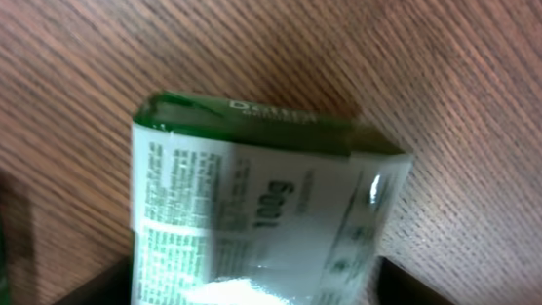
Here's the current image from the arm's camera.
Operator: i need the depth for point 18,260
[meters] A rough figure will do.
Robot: 0.09 meters
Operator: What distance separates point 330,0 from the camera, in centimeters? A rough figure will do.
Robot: 8 centimeters
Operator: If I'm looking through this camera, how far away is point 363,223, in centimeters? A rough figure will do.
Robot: 7 centimeters
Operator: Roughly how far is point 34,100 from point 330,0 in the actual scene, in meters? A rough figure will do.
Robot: 0.08 meters
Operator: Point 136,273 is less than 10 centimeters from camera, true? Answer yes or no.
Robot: yes
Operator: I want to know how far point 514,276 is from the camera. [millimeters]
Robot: 120 millimeters
